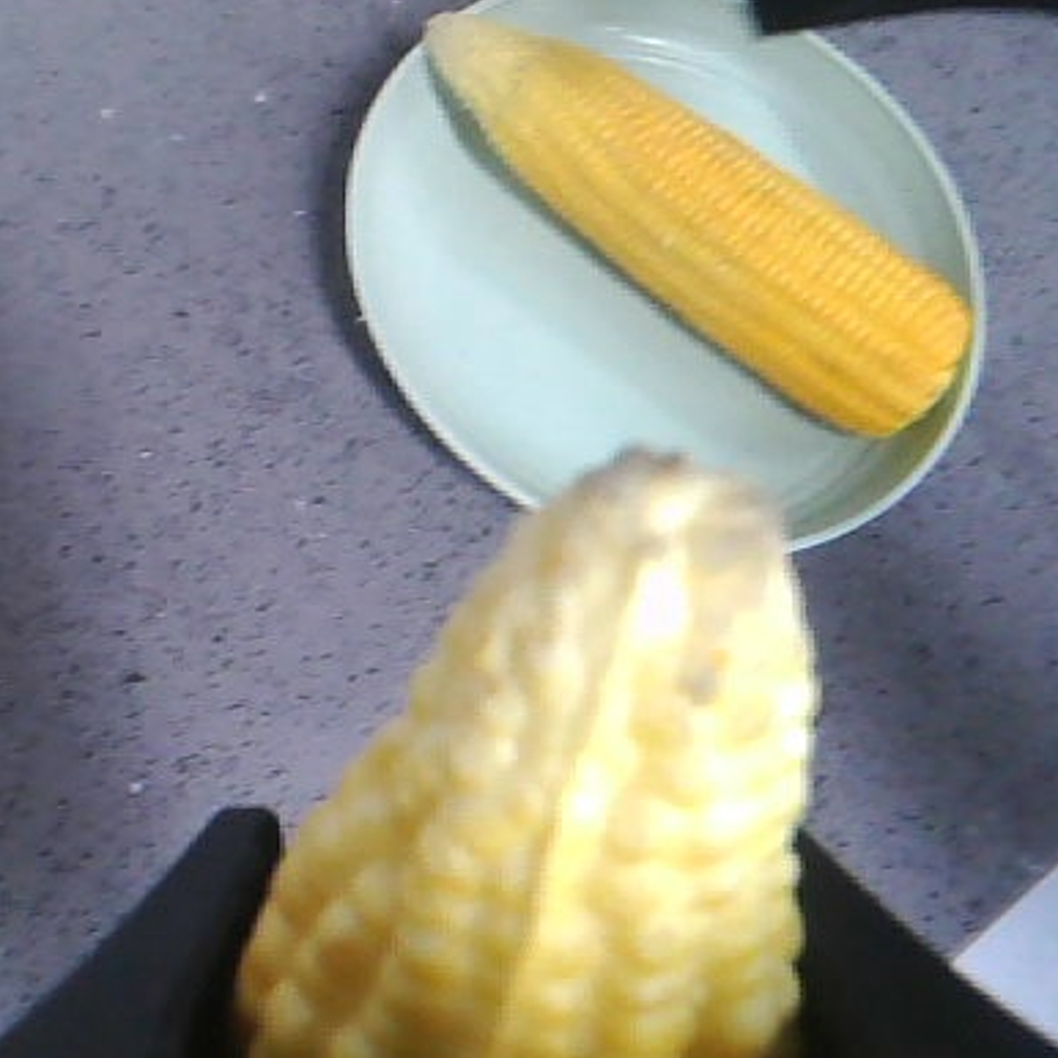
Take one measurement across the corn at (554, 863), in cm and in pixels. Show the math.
Physical size: about 3.5 cm
Endpoints: (293, 847), (794, 878)
Size in the image = sqrt((794 - 293)^2 + (878 - 847)^2) = 502 px
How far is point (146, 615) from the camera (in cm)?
36.8
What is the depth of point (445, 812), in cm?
8.6
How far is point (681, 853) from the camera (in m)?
0.085
